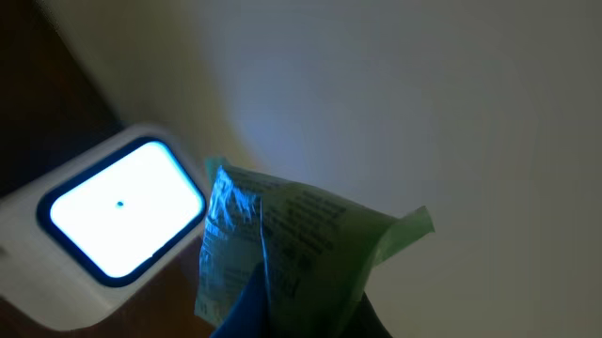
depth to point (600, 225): 18.0 centimetres
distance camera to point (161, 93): 25.1 centimetres
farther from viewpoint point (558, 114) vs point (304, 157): Point (304, 157)
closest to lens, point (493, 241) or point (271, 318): Point (271, 318)
